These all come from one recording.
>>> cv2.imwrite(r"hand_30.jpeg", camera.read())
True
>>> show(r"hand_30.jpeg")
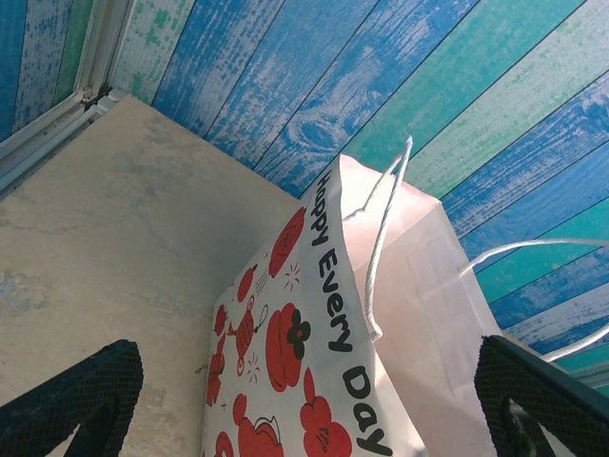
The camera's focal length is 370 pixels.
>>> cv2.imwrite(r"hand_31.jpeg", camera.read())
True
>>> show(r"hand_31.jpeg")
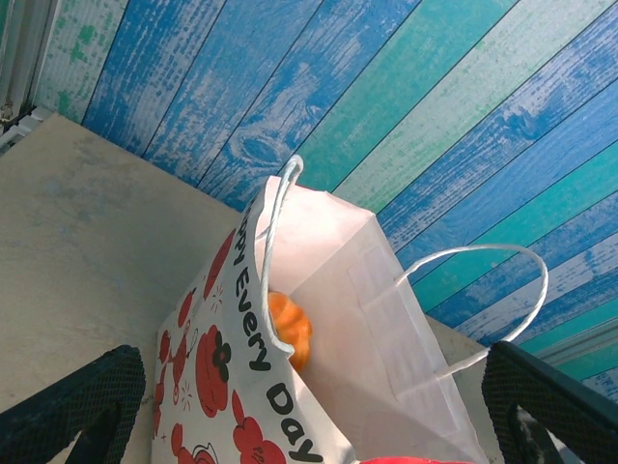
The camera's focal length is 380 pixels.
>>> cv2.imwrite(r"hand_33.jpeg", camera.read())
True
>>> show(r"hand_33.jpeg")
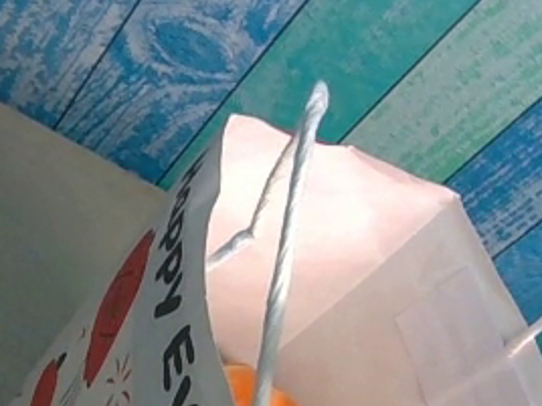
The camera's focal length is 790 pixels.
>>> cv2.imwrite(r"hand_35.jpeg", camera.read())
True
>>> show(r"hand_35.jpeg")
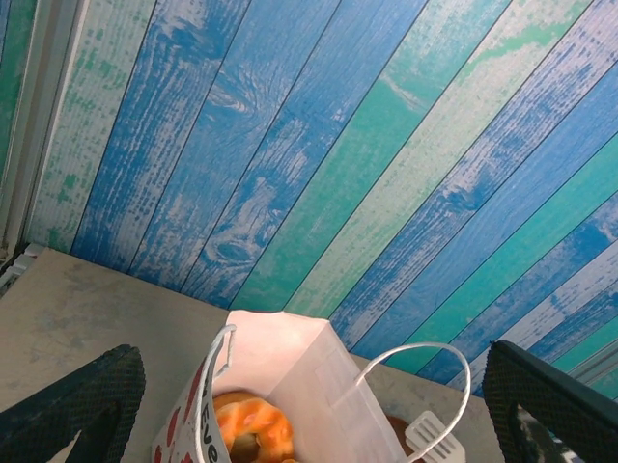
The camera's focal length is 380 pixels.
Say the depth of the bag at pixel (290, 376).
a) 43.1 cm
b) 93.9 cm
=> a
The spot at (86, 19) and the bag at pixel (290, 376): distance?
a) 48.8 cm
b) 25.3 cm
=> a
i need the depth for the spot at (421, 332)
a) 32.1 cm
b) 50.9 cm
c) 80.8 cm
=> c
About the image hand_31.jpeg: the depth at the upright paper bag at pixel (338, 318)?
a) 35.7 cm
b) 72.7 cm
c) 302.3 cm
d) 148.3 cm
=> a
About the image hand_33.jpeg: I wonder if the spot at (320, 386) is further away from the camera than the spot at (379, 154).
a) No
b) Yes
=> a
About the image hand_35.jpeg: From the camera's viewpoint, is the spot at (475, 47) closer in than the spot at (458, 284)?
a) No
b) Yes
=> b
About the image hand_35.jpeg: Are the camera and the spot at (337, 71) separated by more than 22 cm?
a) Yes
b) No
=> a
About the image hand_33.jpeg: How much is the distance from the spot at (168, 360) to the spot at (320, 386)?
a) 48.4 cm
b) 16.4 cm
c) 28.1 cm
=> b
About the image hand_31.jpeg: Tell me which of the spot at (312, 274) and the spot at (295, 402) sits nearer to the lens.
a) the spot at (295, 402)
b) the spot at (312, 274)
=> a
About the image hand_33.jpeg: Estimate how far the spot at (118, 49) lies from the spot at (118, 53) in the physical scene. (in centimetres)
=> 0.4 cm
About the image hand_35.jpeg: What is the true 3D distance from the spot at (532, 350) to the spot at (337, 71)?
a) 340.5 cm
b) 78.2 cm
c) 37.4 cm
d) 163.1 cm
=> b
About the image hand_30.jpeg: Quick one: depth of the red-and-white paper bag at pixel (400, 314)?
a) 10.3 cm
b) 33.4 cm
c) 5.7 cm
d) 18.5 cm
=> b
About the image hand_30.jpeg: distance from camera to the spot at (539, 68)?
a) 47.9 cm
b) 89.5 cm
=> a
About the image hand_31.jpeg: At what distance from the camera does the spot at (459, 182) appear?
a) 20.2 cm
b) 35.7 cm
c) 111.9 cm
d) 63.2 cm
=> d
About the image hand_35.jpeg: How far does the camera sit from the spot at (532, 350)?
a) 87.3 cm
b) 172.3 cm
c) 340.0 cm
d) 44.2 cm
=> a
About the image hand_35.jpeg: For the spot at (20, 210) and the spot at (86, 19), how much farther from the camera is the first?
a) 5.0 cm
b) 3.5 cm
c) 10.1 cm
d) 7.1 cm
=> c
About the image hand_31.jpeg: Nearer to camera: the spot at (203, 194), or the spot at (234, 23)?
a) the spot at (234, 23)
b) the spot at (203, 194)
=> a
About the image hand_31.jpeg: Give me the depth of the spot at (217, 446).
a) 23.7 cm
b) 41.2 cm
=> a
